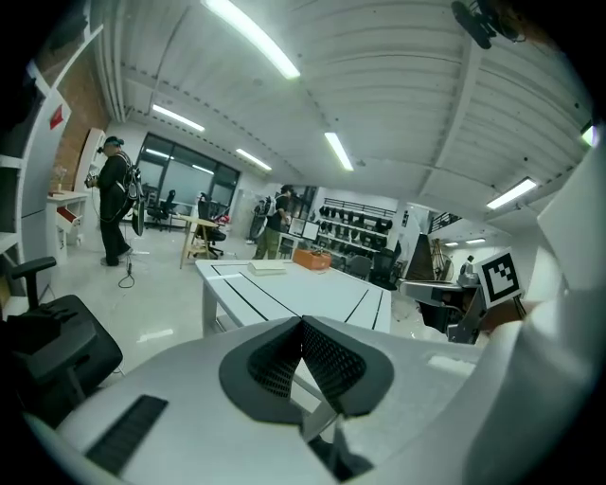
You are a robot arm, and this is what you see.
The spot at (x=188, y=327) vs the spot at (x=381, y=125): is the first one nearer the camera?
yep

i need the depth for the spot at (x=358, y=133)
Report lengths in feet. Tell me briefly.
Depth: 6.6 feet.

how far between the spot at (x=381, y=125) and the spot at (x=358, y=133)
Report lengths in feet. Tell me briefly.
About 1.4 feet apart.

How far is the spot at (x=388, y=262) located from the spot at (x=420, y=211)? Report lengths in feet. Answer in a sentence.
It comes to 13.4 feet.

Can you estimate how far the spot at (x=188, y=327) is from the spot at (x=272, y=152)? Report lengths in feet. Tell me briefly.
approx 13.9 feet

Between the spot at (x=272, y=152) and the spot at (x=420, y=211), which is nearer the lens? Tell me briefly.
Should be the spot at (x=272, y=152).

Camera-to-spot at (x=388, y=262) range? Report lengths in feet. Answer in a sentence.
The depth is 9.7 feet.

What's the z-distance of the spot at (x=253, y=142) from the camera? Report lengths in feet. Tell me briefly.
Depth: 9.9 feet.

